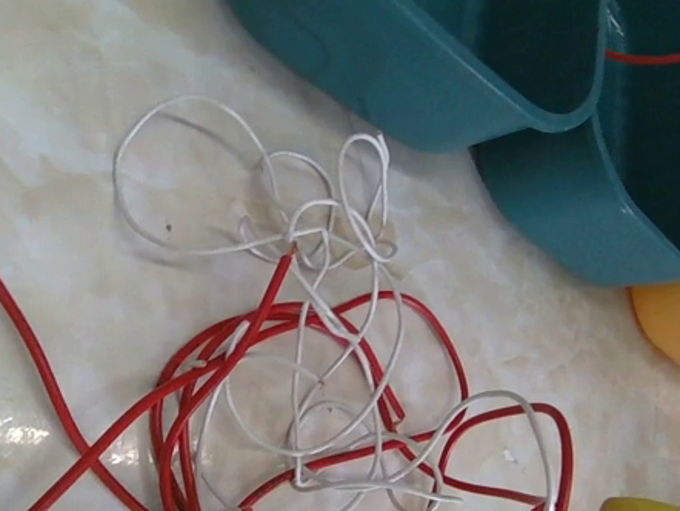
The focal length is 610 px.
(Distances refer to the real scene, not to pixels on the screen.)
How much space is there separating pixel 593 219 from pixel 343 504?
0.551 feet

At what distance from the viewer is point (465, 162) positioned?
30.9 centimetres

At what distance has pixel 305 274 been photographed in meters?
0.226

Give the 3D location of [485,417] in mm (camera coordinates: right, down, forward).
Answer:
(64, 72, 270)

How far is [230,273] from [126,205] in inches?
1.61

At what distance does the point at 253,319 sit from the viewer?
181mm

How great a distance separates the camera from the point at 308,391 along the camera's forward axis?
8.48 inches

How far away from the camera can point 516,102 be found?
212 mm

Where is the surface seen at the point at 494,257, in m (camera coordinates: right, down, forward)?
(0.076, 0.002, 0.310)

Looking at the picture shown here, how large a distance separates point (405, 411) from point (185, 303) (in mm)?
107

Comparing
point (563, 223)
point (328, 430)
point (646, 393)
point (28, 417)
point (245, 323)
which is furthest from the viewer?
point (646, 393)

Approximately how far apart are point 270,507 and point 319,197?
115 millimetres

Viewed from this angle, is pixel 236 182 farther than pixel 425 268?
No

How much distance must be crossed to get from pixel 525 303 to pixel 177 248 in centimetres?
20.6

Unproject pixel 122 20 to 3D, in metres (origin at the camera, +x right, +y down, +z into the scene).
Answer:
(-0.070, -0.075, 0.195)

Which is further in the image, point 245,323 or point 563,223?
point 563,223

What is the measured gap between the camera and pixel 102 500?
15.9cm

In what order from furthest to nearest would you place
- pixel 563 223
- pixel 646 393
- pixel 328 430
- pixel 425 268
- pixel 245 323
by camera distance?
pixel 646 393 → pixel 563 223 → pixel 425 268 → pixel 328 430 → pixel 245 323

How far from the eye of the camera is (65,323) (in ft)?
0.533

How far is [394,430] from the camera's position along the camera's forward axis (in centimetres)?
23.8

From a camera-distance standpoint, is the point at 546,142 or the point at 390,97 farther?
the point at 546,142

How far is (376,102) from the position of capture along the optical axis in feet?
0.766

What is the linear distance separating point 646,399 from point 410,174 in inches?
9.44
